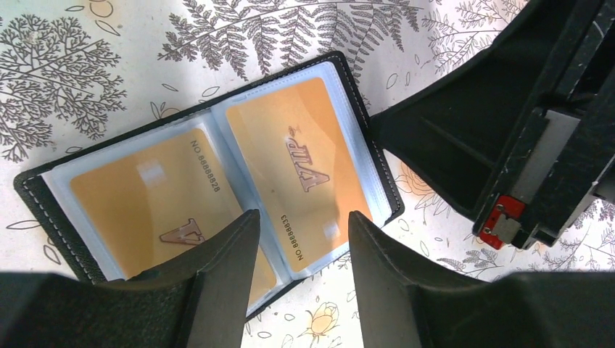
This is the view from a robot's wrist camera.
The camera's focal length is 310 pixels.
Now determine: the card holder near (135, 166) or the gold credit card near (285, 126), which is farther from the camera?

the gold credit card

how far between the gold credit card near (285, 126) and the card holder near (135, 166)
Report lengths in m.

0.067 meters

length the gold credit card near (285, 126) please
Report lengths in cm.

8.5 centimeters

